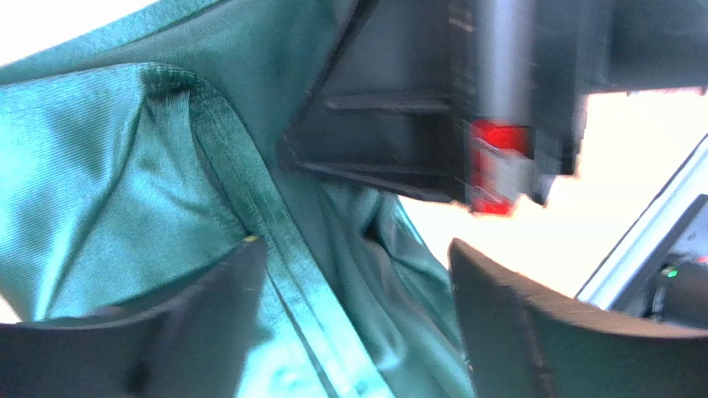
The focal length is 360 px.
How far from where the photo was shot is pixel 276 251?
16.3 centimetres

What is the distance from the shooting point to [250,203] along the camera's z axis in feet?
0.509

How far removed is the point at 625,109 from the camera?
26.5 centimetres

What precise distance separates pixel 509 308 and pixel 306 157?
3.28 inches

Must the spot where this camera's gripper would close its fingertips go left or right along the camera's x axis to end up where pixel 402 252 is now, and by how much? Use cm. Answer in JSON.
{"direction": "right", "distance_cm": 2.5}

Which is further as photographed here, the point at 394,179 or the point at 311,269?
the point at 311,269

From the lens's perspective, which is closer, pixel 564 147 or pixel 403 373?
pixel 564 147

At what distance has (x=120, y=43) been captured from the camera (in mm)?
127

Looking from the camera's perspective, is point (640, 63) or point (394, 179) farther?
point (394, 179)

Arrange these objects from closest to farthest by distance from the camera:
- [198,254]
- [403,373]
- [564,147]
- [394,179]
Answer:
[564,147], [394,179], [198,254], [403,373]

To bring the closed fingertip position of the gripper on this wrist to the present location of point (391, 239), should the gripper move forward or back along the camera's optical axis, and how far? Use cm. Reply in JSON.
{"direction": "forward", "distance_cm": 4.6}

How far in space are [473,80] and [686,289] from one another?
354mm

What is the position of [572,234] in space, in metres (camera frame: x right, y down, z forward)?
(0.160, 0.024, 0.266)

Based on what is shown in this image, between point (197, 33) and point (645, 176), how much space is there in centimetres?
34.2

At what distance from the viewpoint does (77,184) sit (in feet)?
0.417

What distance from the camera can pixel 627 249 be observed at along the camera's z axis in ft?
1.005

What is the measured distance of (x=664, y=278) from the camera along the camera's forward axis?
1.024 feet

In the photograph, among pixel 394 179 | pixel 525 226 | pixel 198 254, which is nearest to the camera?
pixel 394 179

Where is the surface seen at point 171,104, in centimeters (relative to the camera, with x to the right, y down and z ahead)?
(-7.2, -3.7, 13.6)

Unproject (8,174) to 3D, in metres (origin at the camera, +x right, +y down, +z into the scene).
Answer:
(-0.117, -0.009, 0.119)

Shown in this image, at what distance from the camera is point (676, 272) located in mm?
310

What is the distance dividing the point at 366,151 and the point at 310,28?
0.077 m

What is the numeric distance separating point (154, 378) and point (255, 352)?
10.8 cm

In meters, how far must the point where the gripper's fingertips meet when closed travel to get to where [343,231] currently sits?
0.031

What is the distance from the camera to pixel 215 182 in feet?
0.484

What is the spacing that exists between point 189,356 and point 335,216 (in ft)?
0.338

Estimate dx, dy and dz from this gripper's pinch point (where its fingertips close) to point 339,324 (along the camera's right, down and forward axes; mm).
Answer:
(-9, 42, 30)
